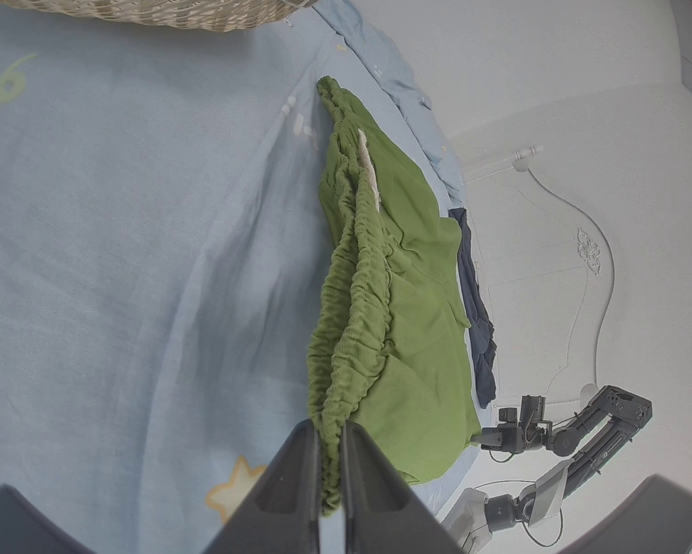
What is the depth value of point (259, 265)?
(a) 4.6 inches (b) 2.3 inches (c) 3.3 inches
(a) 4.6 inches
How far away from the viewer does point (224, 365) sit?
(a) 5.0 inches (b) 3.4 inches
(b) 3.4 inches
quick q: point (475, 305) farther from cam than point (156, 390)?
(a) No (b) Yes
(b) Yes
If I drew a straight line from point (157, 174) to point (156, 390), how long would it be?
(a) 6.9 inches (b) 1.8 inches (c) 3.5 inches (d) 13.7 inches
(c) 3.5 inches
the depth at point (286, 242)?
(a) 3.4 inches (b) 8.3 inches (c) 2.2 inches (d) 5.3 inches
(d) 5.3 inches
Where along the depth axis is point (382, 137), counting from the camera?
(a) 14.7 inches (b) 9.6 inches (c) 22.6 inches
(b) 9.6 inches
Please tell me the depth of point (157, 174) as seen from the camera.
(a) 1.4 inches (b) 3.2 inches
(b) 3.2 inches
